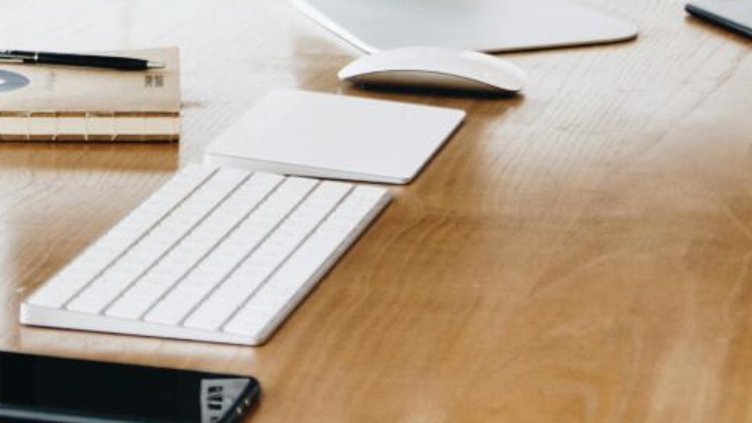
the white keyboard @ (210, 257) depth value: 1.5 m
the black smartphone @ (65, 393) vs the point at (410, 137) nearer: the black smartphone @ (65, 393)
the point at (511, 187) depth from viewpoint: 1.6 m
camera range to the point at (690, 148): 1.6 m
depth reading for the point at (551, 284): 1.4 m
